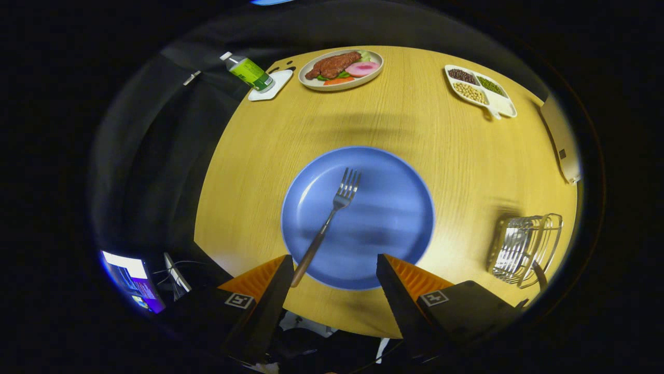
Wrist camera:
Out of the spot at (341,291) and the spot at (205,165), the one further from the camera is the spot at (205,165).
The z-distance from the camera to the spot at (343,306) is 20.9 cm.
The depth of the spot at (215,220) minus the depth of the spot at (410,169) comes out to 13.8 cm.
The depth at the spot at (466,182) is 18.3 cm.
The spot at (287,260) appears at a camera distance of 13.4 cm.
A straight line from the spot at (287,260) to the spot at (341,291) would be 13.8 cm long.
